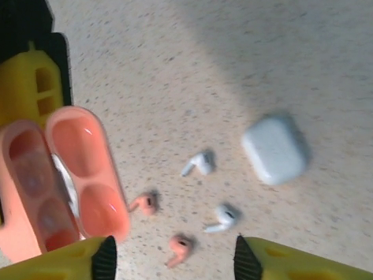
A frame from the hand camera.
**Question:** Find the distance between point (218, 175) and the camera. Answer in a sentence.
**Answer:** Relative to the camera, point (218, 175) sits at a depth of 0.304 metres.

**Question:** Find the distance between the coral-pink earbuds @ (145, 202) and the camera. Answer in a sentence.
**Answer:** Relative to the camera, the coral-pink earbuds @ (145, 202) sit at a depth of 0.297 metres.

**Question:** Find the distance between the tabletop @ (310, 39) and the camera. Answer in a sentence.
**Answer:** Relative to the camera, the tabletop @ (310, 39) sits at a depth of 0.312 metres.

**Question:** Find the distance between the closed white charging case @ (275, 148) and the camera. Answer in a sentence.
**Answer:** Relative to the camera, the closed white charging case @ (275, 148) sits at a depth of 0.279 metres.

**Question:** Find the distance between point (325, 181) and the camera. Answer in a sentence.
**Answer:** Relative to the camera, point (325, 181) sits at a depth of 0.287 metres.

**Question:** Find the distance between point (157, 2) and the camera. Answer in a sentence.
**Answer:** Relative to the camera, point (157, 2) sits at a depth of 0.350 metres.

**Question:** How far is point (233, 103) from me, looking through this camera? Answer in a sentence.
**Answer:** In this image, the depth of point (233, 103) is roughly 0.314 metres.

